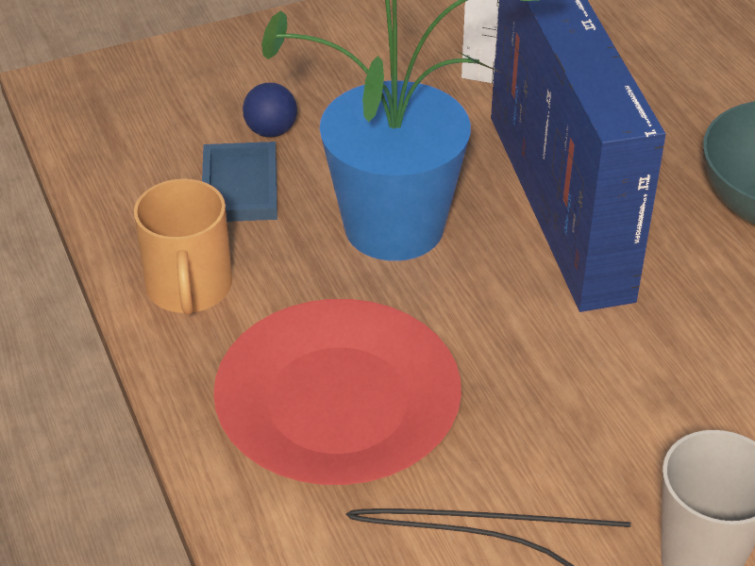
What distance is the spot at pixel 295,110 from the camera at?
(a) 1.52 m
(b) 3.78 m
(c) 0.97 m
(d) 2.40 m
(a) 1.52 m
Compare the depth of the plate located at 337,391 and the tray located at 243,178. Which is farther?
(a) the tray
(b) the plate
(a) the tray
distance camera the mug located at 186,259
(a) 1.30 m
(b) 0.62 m
(a) 1.30 m
The spot at pixel 504,491 or the spot at pixel 417,30, farther from camera?
(a) the spot at pixel 417,30
(b) the spot at pixel 504,491
(a) the spot at pixel 417,30
What distance separates the spot at pixel 626,284 from the camera?
(a) 1.92 m
(b) 1.35 m
(b) 1.35 m
Check whether the spot at pixel 371,245 lies at a greater depth than the spot at pixel 729,445.
(a) No
(b) Yes
(b) Yes
the camera and the spot at pixel 672,357 more than 3 m apart?
(a) No
(b) Yes
(a) No
How far from the plate located at 337,391 is the tray located at 243,178?
(a) 0.53 m
(b) 0.30 m
(c) 0.17 m
(b) 0.30 m
